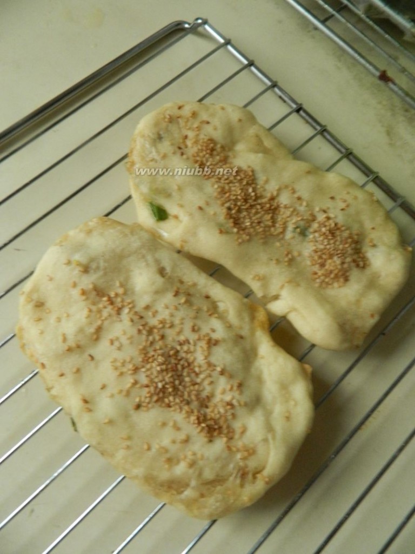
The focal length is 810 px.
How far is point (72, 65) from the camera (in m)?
0.447
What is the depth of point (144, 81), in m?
0.444
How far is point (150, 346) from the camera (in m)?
0.358
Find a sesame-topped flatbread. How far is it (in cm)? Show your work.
Pixel: (163, 368)
Edge pixels: (46, 253), (276, 479)
Apparent size = √((276 - 46)² + (479 - 253)²) = 322 px
True size ≈ 14.2 cm
Distance = focal length · true size / apparent size = 810 · 14.2 / 322 = 35.7 cm
